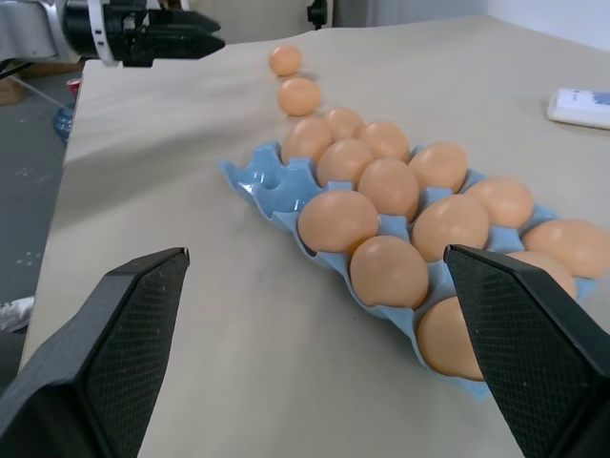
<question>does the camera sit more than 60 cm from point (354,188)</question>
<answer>No.</answer>
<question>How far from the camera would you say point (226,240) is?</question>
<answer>28.5 cm.</answer>
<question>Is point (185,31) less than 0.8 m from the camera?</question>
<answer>Yes.</answer>
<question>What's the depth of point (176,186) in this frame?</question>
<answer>34.0 cm.</answer>
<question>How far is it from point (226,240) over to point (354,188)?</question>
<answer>10.3 cm.</answer>
